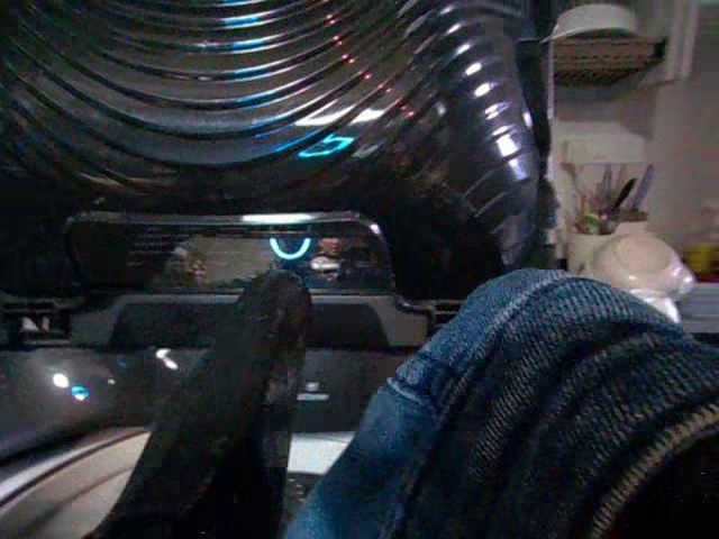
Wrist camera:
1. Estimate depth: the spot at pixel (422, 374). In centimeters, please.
About 11.2 centimeters.
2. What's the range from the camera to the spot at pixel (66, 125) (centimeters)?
31.4 centimeters or so.
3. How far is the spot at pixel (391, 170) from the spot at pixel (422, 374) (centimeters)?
It's about 22.4 centimeters.
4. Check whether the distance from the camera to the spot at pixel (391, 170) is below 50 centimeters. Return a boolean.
True
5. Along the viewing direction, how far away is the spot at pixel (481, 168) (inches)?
It's 12.4 inches away.
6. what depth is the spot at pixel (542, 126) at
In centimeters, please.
It's 31.6 centimeters away.
